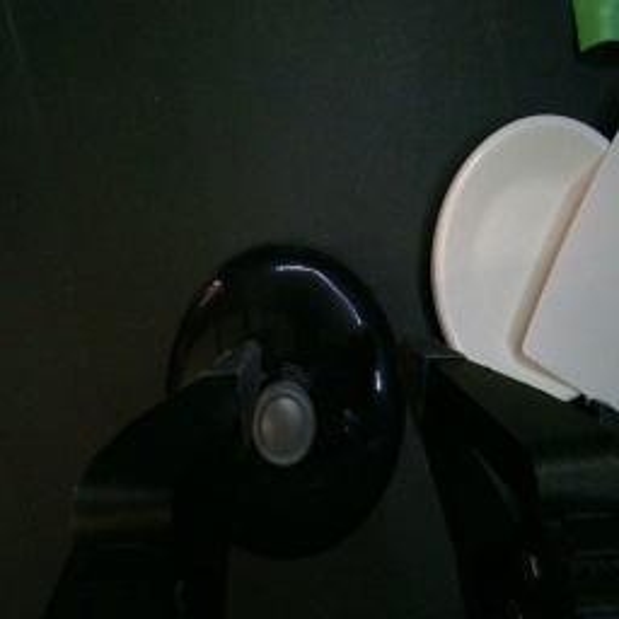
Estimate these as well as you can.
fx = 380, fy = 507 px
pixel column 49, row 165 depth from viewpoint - 18.5 cm.
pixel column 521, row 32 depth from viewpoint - 18.2 cm.
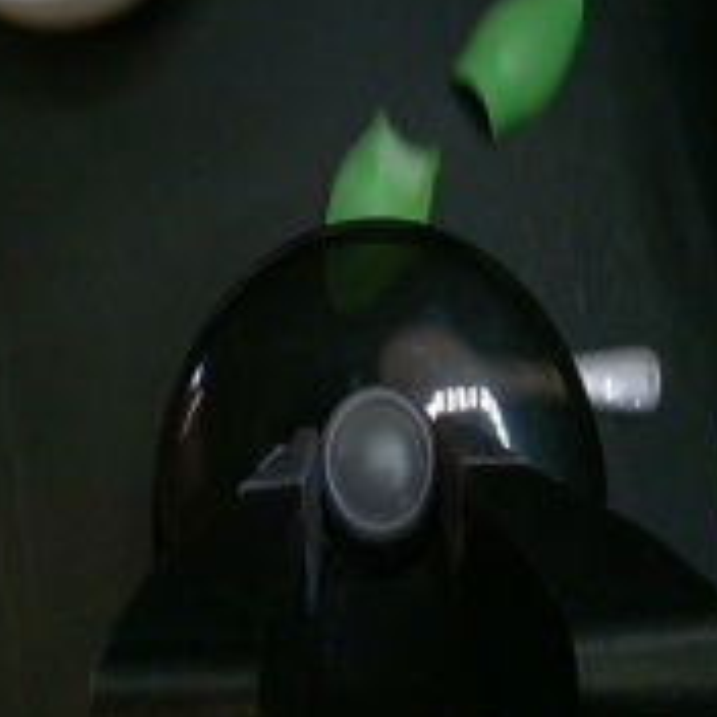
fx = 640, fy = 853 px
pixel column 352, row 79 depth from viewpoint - 28.5 cm.
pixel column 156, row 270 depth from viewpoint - 26.5 cm.
